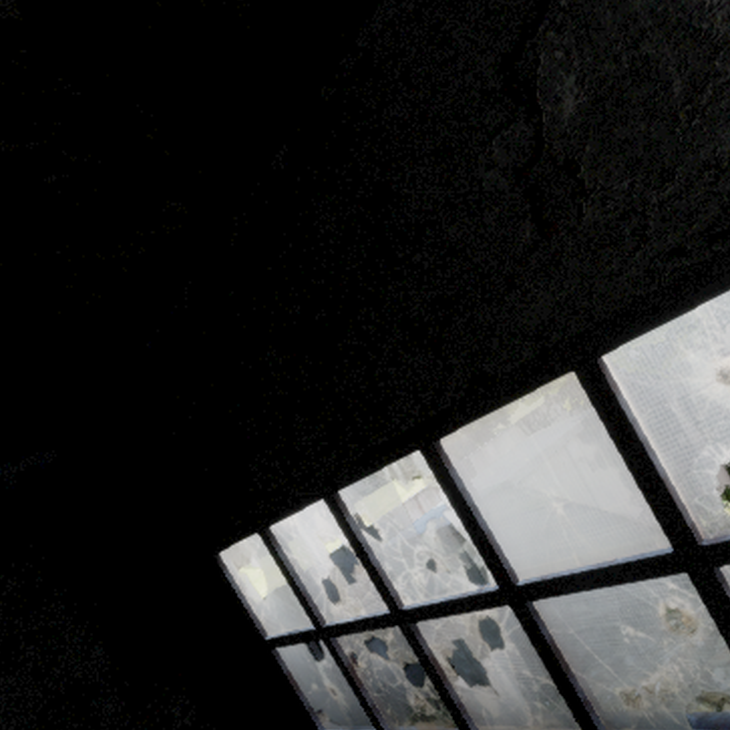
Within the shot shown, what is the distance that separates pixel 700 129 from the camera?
2.35m

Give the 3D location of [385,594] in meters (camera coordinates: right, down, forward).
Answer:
(0.18, 1.83, 4.93)

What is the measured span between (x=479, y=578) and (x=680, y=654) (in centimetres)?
348

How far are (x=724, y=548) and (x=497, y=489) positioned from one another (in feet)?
27.0

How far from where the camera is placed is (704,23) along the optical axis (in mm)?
2252

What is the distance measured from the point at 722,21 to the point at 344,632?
511 centimetres

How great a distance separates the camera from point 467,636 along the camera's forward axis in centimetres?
1085

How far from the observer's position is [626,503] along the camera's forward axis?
12753 millimetres

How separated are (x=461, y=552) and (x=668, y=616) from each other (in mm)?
3919

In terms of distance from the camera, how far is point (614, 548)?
1201 cm

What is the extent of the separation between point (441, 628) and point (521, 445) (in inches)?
189

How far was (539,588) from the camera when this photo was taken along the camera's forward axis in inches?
146

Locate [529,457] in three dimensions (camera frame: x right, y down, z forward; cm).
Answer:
(323, 183, 1198)

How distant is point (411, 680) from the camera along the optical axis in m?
12.7

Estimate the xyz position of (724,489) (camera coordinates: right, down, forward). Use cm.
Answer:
(821, 285, 1340)

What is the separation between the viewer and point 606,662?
9.98 meters

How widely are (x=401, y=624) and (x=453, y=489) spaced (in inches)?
62.6

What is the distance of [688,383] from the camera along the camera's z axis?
1613 centimetres
